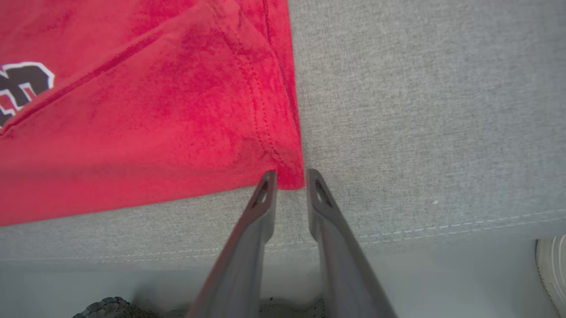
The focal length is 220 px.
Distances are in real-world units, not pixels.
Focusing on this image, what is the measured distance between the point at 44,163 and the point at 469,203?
25.3 centimetres

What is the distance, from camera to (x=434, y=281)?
0.123 m

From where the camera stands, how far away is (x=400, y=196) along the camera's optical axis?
11.7cm

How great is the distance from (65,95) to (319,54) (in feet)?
0.514

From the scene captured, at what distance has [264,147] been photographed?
4.72 inches

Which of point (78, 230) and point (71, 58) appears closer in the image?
point (71, 58)

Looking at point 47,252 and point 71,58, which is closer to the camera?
point 71,58

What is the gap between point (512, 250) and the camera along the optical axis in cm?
11.2

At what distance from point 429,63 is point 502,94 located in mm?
39

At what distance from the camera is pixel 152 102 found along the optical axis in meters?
0.127

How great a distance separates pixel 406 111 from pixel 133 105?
15.3 centimetres

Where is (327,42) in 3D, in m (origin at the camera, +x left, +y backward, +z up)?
(-0.025, -0.116, 0.061)

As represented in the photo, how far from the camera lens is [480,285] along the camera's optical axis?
119mm

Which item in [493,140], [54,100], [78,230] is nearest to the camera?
[493,140]

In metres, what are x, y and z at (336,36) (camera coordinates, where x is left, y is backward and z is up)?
(-0.029, -0.116, 0.064)

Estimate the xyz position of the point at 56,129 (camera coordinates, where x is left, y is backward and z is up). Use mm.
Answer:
(144, -134, 18)

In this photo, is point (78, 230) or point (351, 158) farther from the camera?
point (78, 230)

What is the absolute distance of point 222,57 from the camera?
0.388 feet

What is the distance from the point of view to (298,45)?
0.388 feet

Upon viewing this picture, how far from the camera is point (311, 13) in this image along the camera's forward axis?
11.7cm

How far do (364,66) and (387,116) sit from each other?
2.9cm

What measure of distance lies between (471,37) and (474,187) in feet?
0.248

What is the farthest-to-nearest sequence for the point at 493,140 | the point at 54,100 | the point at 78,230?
the point at 78,230, the point at 54,100, the point at 493,140
